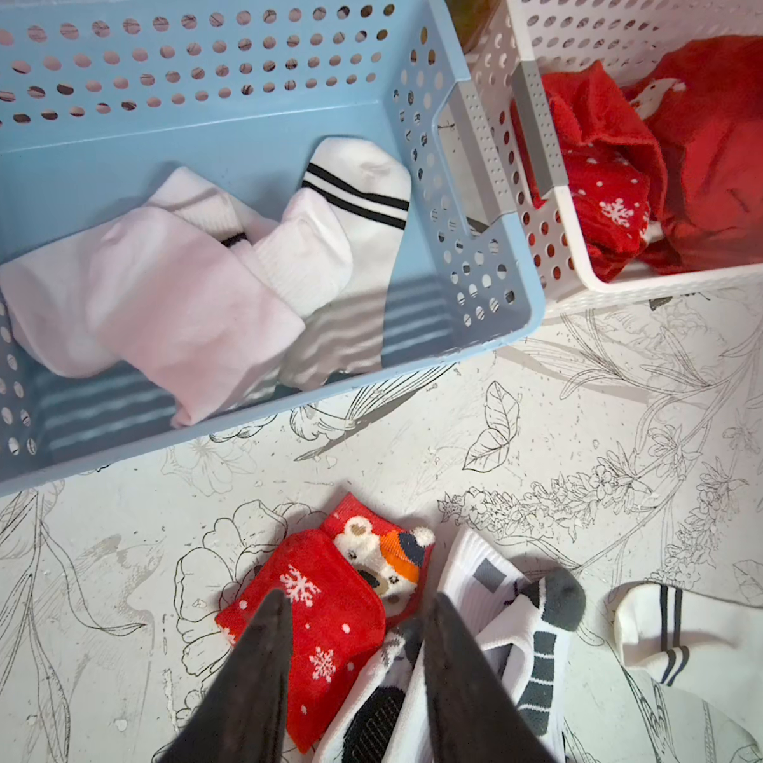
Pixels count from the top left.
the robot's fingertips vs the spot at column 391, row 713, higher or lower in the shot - higher
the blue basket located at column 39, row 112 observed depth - 25.1 cm
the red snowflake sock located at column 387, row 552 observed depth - 27.0 cm
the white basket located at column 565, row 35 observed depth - 32.7 cm
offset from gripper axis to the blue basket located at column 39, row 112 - left by 18.8 cm, up by 10.3 cm
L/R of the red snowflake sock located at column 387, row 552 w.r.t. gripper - right
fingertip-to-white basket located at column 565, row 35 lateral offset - right by 15.8 cm
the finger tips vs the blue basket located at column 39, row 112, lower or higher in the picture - lower
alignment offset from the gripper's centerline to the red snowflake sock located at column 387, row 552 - right by 1.7 cm, down by 12.8 cm
